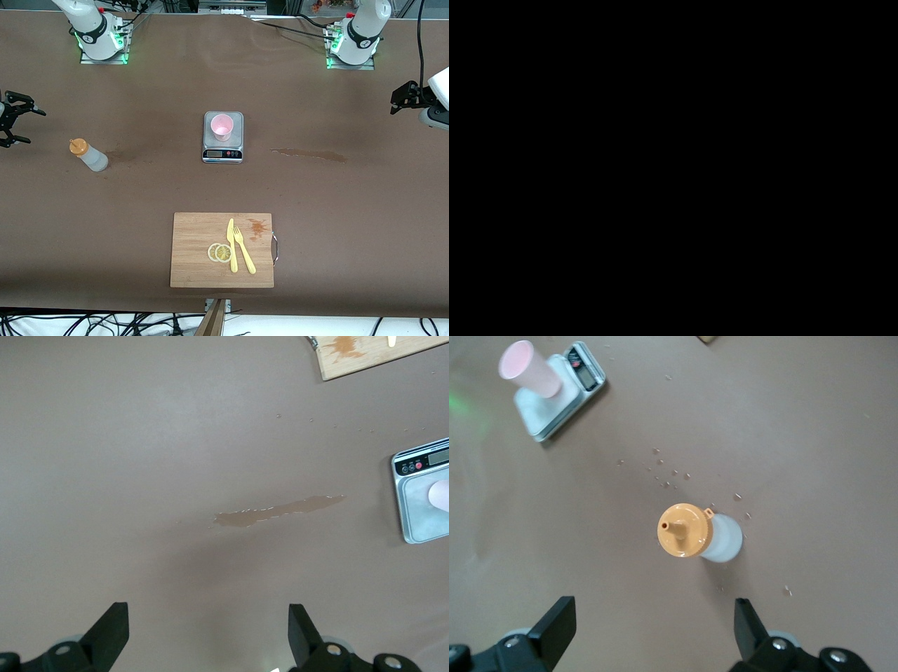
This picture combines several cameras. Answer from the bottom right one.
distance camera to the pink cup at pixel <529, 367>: 479 millimeters.
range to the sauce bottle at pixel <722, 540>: 311 millimeters.
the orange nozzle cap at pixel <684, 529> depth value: 256 millimeters.
